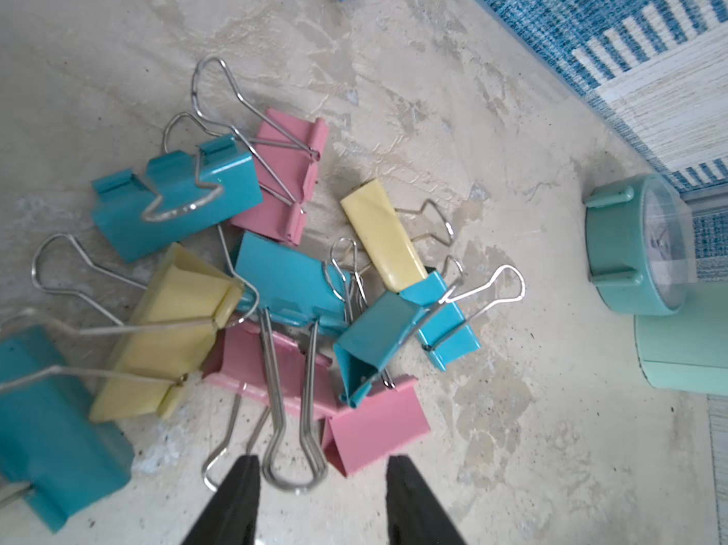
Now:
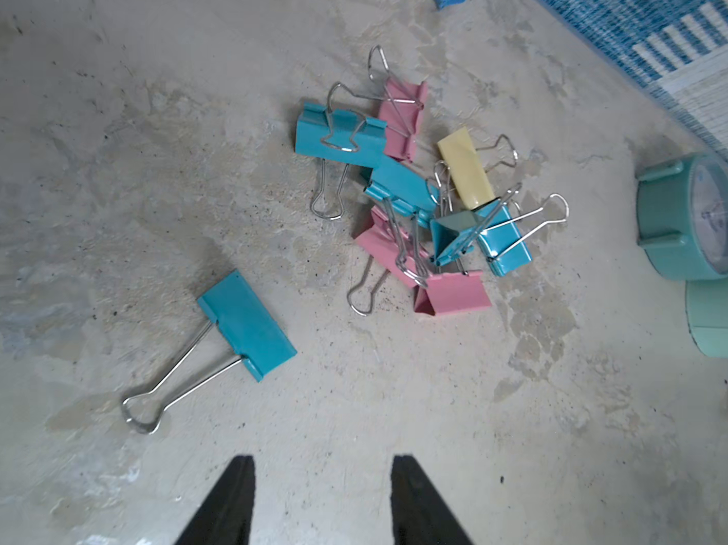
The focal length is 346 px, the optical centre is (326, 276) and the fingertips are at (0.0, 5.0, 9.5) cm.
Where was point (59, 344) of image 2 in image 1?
out of view
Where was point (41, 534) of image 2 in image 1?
out of view
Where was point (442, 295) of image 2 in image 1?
[356, 440]
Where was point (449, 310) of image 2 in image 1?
[371, 464]
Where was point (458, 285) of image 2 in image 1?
[381, 410]
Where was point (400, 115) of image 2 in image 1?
[279, 172]
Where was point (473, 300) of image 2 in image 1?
[404, 435]
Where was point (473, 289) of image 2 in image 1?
[403, 411]
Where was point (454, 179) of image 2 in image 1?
[369, 249]
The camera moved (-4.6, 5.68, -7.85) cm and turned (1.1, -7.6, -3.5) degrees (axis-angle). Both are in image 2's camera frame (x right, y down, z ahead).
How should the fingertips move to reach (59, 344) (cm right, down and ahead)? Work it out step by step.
In image 1: out of view, so can't triangulate
Estimated depth: about 15.0 cm
Right of the camera: about -11.6 cm
Down from the camera: about 2.8 cm
From the fingertips = (right, down, depth) - fingertips = (-11.6, 2.8, 15.0) - (0.0, 5.0, 9.5) = (-11.6, -2.2, 5.5) cm
Would the fingertips close on that exact spot? no
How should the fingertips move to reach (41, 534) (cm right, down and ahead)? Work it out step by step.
In image 1: out of view, so can't triangulate
Estimated depth: about 14.2 cm
Right of the camera: about -11.7 cm
Down from the camera: about 10.0 cm
From the fingertips = (right, down, depth) - fingertips = (-11.7, 10.0, 14.2) - (0.0, 5.0, 9.5) = (-11.7, 5.0, 4.7) cm
Would the fingertips close on that exact spot? no
